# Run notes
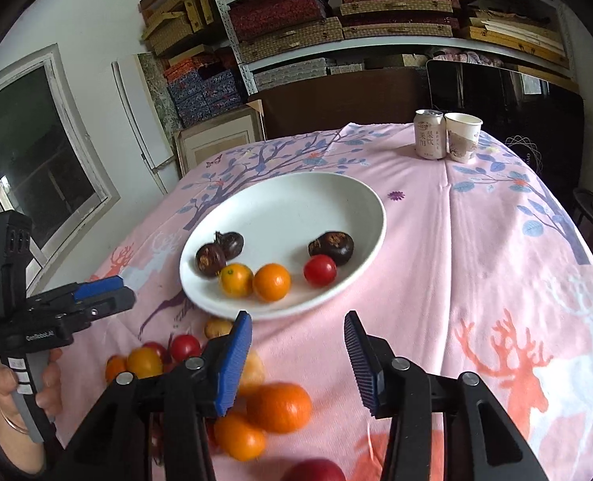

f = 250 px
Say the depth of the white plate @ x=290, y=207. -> That's 36.5cm.
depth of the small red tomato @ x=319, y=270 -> Maybe 22.6cm.
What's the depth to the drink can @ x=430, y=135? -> The drink can @ x=430, y=135 sits about 37.1cm away.
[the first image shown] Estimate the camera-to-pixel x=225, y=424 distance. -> 13.1cm from the camera.
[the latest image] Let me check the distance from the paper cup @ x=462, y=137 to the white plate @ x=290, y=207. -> It comes to 33.3cm.
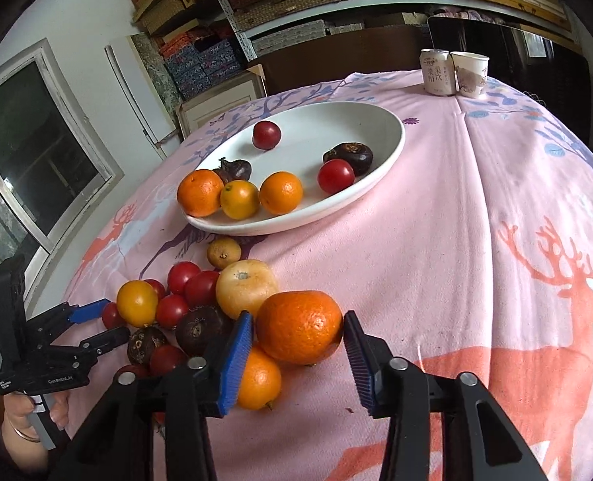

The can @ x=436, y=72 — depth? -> Looks like 30.5cm.
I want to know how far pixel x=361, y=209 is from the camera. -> About 19.7cm.
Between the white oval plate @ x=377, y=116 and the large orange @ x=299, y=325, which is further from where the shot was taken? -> The white oval plate is farther.
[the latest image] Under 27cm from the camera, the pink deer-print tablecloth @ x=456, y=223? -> yes
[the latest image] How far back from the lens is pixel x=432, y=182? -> 19.1cm from the camera.
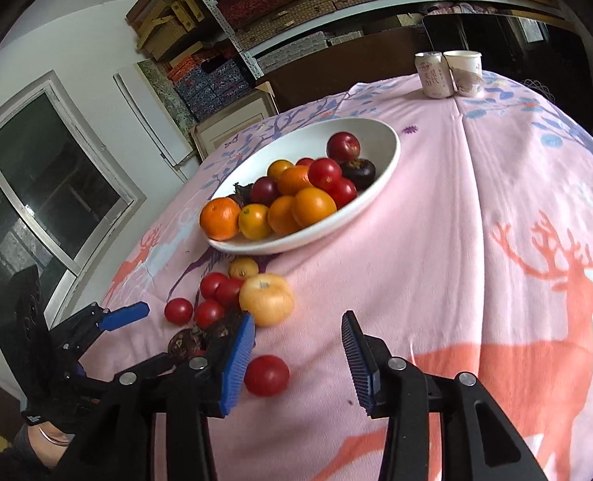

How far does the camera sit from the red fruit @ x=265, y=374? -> It's roughly 13.2cm from the lens.
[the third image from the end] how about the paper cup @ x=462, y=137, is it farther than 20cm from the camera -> yes
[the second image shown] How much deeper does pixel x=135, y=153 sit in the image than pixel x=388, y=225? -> Just about 99.3cm.
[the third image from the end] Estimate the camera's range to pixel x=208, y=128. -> Looks like 130.9cm.
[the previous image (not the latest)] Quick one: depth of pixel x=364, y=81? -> 48.4cm, roughly.
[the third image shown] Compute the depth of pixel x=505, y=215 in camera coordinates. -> It's 14.2cm away.
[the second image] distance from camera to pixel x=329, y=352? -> Maybe 10.8cm.
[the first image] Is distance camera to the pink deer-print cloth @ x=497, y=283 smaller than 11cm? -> no
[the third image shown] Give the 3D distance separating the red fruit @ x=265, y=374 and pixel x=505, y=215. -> That's roughly 21.3cm.
